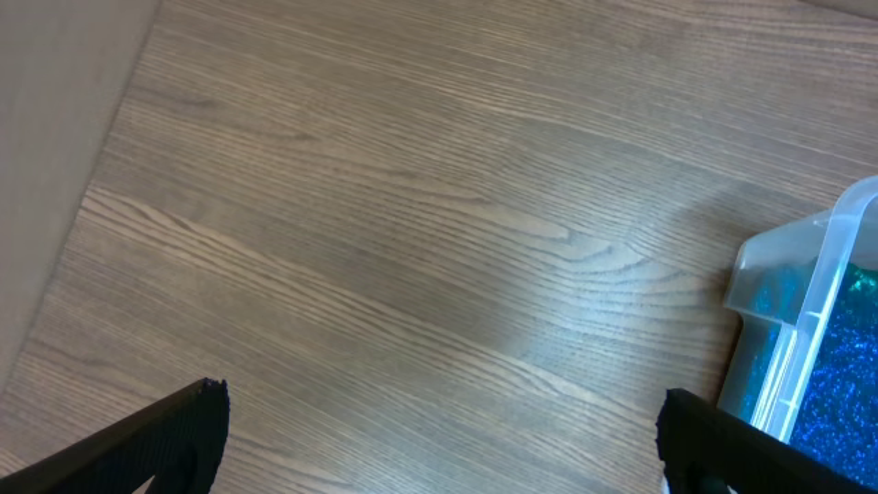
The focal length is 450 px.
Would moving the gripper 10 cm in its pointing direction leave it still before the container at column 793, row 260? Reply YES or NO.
YES
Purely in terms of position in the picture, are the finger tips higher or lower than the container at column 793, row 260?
lower
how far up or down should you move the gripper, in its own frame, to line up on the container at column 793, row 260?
down by 5.9 cm
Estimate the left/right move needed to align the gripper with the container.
right by 22.7 cm
